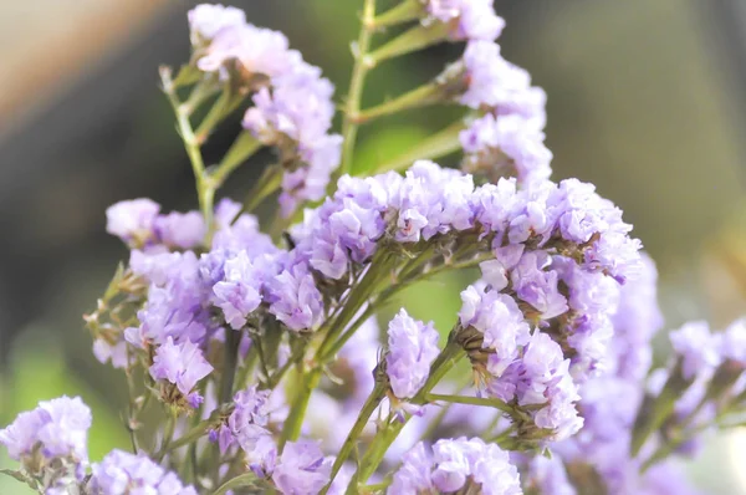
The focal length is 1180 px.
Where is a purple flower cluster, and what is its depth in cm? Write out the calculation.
Position in the image: (522, 361)
Edge pixels: (469, 287), (573, 433)
Span in the image = √((573 − 469)² + (433 − 287)²) = 179 px
Physical span ≈ 2.8 cm
Distance = focal length × physical span ÷ span in the image = 1180 × 2.8 ÷ 179 = 18.5 cm
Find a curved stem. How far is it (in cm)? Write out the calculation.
Position in the image: (190, 148)
Edge pixels: (164, 67), (208, 240)
Span in the image = √((208 − 164)² + (240 − 67)²) = 179 px
Physical span ≈ 3.6 cm
Distance = focal length × physical span ÷ span in the image = 1180 × 3.6 ÷ 179 = 23.7 cm
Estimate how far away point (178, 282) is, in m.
0.19
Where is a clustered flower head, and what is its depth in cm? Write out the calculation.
Position in the image: (409, 355)
Edge pixels: (405, 398), (413, 319)
Span in the image = √((413 − 405)² + (398 − 319)²) = 79 px
Physical span ≈ 1.3 cm
Distance = focal length × physical span ÷ span in the image = 1180 × 1.3 ÷ 79 = 19.4 cm
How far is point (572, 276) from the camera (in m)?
0.19
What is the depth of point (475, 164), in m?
0.23
